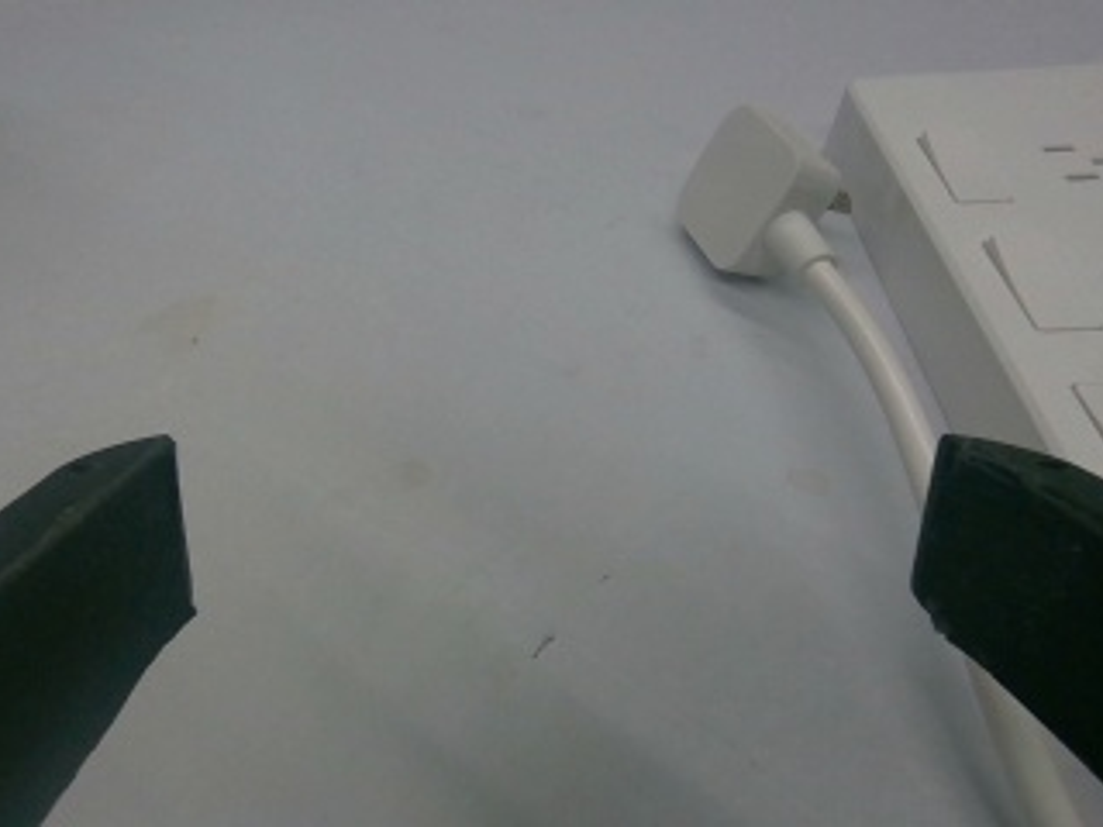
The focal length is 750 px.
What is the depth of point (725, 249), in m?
0.199
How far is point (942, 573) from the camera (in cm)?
8.5
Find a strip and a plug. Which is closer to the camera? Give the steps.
Strip: pixel (1084, 242), depth ≈ 17.2 cm
Plug: pixel (746, 187), depth ≈ 19.4 cm
Comparison: 17.2 < 19.4
Closer to the camera: strip
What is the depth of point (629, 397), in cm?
18.4
